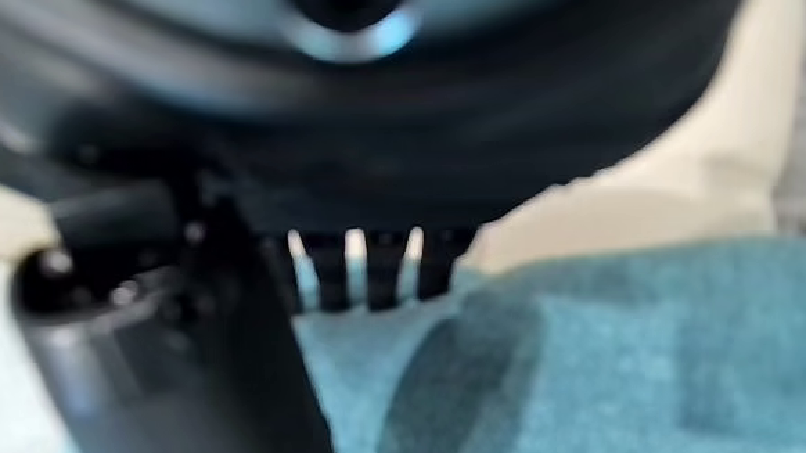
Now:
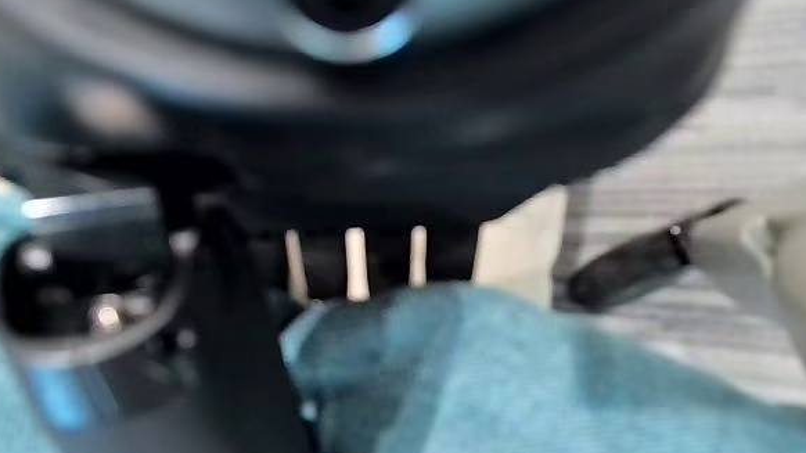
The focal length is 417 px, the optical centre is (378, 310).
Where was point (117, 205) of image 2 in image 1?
moved
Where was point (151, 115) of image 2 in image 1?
on the gripper
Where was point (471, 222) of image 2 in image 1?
on the gripper
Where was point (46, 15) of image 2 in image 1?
on the gripper
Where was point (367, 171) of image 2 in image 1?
on the gripper
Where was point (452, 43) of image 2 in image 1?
on the gripper
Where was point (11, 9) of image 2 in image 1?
on the gripper
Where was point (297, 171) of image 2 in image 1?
on the gripper
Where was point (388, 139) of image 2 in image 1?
on the gripper
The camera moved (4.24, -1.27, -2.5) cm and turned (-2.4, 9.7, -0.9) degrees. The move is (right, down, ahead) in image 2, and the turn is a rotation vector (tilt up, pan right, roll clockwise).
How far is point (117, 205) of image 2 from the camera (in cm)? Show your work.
Match in image 1: it moved, so can't triangulate
Depth by eye ~ 5.4 cm
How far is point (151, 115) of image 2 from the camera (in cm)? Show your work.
Match in image 1: it moves with the camera, so can't triangulate
Depth by eye ~ 4.8 cm
